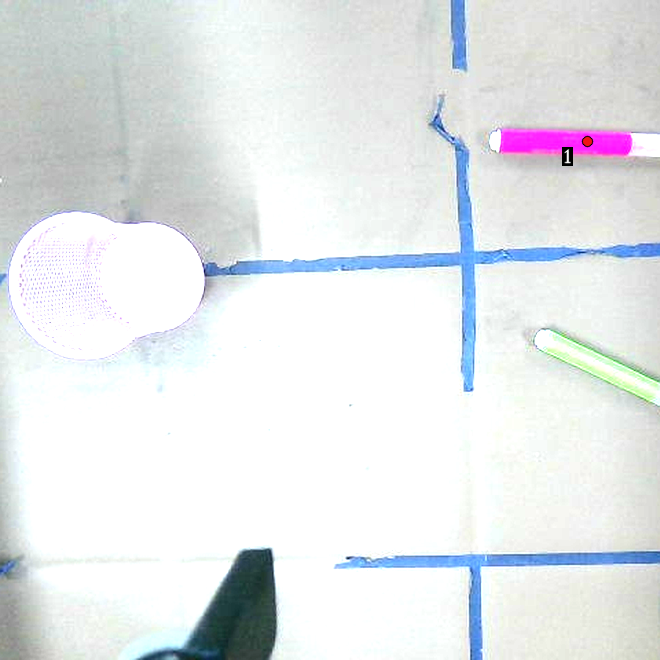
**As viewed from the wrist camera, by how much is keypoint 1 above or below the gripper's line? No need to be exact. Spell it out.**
up by sixteen centimetres

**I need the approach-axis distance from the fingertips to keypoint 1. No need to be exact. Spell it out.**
thirty centimetres

